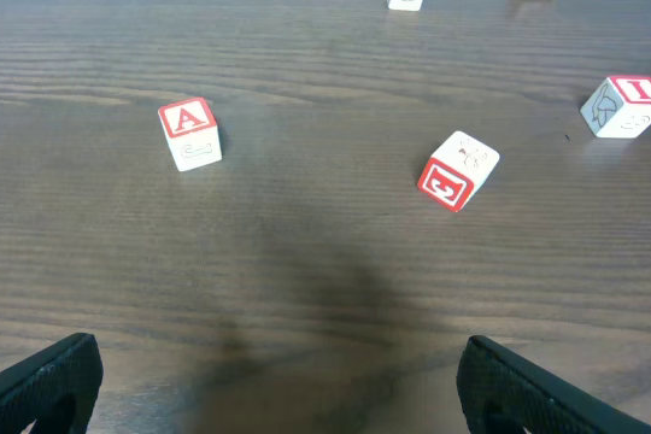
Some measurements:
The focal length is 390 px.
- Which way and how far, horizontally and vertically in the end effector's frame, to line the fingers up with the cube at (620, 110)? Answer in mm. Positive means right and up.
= [229, 23]
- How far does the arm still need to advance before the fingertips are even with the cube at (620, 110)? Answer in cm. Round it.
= 19
